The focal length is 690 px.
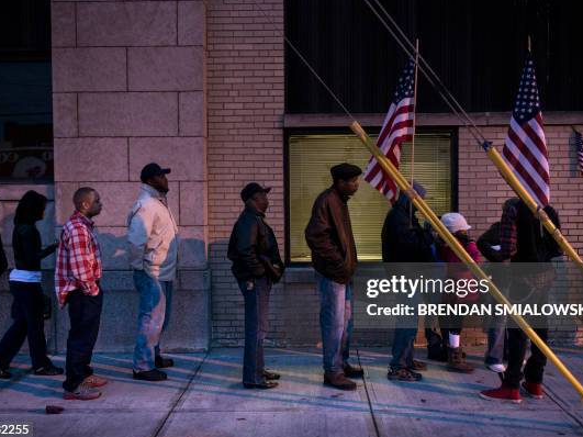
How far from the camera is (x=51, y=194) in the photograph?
7.98 metres

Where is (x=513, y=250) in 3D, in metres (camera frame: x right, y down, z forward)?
(1.85, 0.27, 5.73)

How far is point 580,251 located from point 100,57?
598 cm

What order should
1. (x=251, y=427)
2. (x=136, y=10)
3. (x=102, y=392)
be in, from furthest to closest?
(x=136, y=10)
(x=102, y=392)
(x=251, y=427)

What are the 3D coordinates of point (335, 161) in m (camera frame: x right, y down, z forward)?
(0.53, -0.68, 8.24)

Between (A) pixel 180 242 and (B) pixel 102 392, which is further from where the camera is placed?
(A) pixel 180 242

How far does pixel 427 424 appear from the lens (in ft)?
17.4

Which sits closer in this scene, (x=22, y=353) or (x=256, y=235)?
(x=256, y=235)

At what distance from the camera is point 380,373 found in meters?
6.81

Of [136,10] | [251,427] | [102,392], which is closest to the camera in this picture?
[251,427]

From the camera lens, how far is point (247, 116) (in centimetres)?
805

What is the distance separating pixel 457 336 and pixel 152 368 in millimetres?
3018

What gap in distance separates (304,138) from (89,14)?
282cm

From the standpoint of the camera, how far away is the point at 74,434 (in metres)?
5.14

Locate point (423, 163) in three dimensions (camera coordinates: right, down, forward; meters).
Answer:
(1.57, -0.66, 8.19)

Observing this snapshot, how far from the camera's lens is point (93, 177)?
7816 mm

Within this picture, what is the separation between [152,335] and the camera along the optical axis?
6.56 metres

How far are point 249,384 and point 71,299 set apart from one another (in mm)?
1762

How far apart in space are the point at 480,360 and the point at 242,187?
3.29 m

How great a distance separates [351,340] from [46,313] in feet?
11.3

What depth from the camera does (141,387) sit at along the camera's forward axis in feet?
21.1

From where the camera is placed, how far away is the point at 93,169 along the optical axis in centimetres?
782

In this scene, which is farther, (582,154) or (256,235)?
(582,154)
